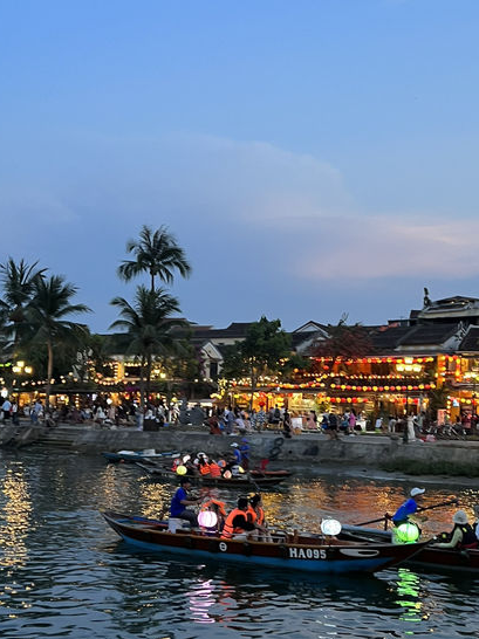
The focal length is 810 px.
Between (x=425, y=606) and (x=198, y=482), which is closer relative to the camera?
(x=425, y=606)

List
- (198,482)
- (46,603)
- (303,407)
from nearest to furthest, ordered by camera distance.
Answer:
(46,603) < (198,482) < (303,407)

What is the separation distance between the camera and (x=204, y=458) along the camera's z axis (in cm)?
3377

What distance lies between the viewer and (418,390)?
2158 inches

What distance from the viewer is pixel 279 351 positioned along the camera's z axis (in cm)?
6518

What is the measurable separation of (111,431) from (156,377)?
56.1 ft

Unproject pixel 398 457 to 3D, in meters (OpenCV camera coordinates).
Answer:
(8.34, 7.22, 41.94)

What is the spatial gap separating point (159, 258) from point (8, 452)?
54.6 ft

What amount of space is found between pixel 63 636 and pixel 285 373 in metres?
52.5

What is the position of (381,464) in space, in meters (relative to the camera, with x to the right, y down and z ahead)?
(7.41, 7.57, 41.84)

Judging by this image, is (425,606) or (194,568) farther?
(194,568)

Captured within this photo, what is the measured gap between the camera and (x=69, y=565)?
63.6ft

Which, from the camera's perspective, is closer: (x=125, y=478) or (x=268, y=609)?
(x=268, y=609)

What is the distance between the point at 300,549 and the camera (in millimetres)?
18530

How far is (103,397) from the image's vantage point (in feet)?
227

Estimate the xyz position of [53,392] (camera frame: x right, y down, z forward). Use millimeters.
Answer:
(-15823, 6260, 68592)

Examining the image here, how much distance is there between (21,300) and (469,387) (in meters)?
34.4

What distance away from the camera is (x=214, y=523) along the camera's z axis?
66.0ft

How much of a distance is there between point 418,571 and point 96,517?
11736 millimetres

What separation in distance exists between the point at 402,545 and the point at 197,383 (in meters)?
53.8

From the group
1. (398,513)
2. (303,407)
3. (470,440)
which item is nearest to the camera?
(398,513)

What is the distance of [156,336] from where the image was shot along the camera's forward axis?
2092 inches

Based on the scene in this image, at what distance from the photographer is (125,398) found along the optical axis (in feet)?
225
